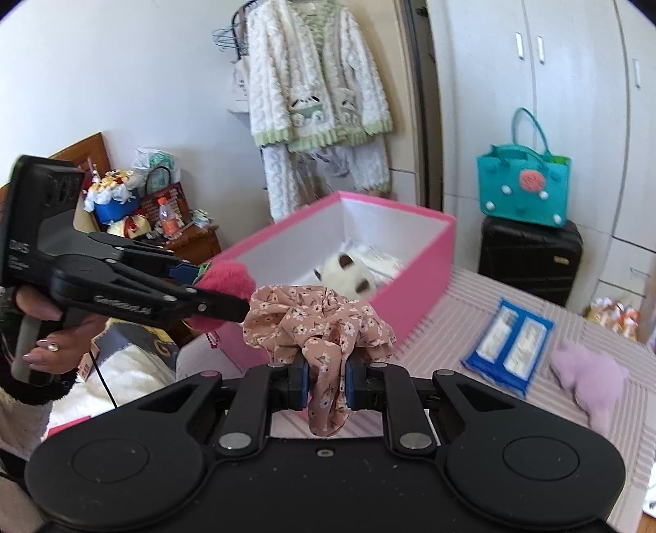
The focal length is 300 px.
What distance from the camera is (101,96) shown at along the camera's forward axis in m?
0.892

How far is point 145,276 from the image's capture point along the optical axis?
6.86 inches

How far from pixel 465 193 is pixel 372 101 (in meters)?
0.508

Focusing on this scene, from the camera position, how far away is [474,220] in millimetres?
1081

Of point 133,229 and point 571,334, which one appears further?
point 133,229

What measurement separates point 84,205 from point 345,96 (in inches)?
44.52

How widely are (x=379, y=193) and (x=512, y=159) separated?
68.9 cm

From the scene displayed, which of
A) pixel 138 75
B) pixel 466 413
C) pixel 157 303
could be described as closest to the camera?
pixel 466 413

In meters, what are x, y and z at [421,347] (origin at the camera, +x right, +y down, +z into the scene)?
(0.115, 0.074, 0.345)

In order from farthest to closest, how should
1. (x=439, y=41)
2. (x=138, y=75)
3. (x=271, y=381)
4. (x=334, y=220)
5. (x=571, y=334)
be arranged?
(x=138, y=75), (x=439, y=41), (x=334, y=220), (x=571, y=334), (x=271, y=381)

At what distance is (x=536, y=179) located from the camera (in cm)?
68.2

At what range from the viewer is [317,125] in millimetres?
976

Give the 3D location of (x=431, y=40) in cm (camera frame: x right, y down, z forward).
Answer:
(42.6, -96.5, 86.7)

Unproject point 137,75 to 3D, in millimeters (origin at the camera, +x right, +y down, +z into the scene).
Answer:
(-858, -962, 958)

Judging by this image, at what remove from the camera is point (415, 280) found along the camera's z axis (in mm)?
318

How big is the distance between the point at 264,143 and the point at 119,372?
82.9 centimetres

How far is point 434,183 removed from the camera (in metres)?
1.200

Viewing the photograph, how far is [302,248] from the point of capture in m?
0.466

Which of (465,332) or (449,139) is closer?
(465,332)

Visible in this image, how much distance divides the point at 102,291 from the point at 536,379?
1.309 feet

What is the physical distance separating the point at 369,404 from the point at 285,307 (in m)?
0.072

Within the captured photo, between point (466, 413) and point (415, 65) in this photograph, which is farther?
point (415, 65)

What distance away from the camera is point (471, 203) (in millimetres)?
1051
